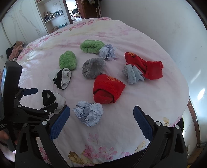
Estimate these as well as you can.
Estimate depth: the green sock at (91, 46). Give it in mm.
Approx. 283 mm.
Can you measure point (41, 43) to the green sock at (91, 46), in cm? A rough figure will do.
Approx. 80 cm.
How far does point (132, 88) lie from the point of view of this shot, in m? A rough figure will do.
Approx. 0.20 m.
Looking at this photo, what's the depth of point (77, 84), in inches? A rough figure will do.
Approx. 9 in.
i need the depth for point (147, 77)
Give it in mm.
Approx. 184 mm.
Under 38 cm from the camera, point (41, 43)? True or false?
False.
